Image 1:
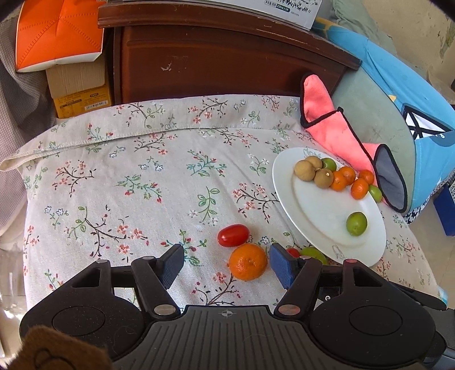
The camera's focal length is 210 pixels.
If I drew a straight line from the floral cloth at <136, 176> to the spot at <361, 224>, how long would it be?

about 27.5 cm

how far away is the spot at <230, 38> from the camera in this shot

about 23.9 cm

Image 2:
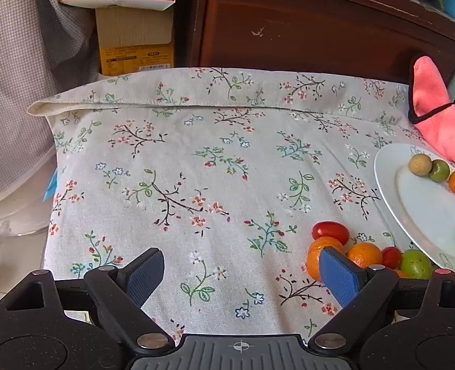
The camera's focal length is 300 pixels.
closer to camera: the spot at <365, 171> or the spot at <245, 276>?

the spot at <245, 276>

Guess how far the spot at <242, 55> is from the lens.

about 35.3 cm

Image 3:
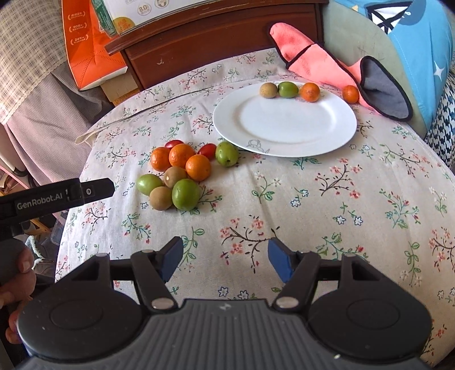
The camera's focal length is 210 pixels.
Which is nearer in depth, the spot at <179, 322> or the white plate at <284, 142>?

the spot at <179, 322>

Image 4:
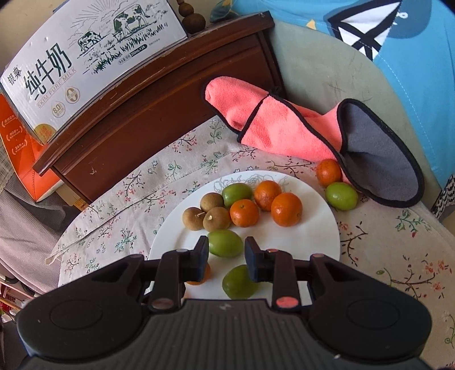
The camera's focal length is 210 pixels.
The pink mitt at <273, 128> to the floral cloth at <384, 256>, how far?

about 22.7 cm

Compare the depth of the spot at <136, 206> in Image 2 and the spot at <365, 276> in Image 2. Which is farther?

the spot at <136, 206> in Image 2

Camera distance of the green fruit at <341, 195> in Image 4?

about 18.8 cm

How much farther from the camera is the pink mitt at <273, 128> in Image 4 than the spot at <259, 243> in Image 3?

11.2 cm

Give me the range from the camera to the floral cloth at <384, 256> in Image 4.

about 14.5 cm

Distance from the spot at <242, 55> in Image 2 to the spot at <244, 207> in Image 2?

about 20.5 cm

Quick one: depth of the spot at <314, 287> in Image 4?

about 7.5 cm

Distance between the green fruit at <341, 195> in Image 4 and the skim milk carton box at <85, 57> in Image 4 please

about 42.7 cm

